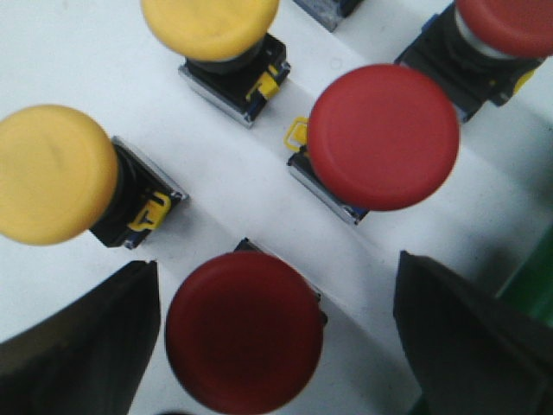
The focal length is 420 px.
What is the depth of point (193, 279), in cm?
10.5
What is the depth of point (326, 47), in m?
0.188
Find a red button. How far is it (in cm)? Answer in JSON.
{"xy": [244, 328], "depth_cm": 10.1}
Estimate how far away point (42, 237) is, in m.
0.110
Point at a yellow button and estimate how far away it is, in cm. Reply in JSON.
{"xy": [58, 159], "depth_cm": 11.1}
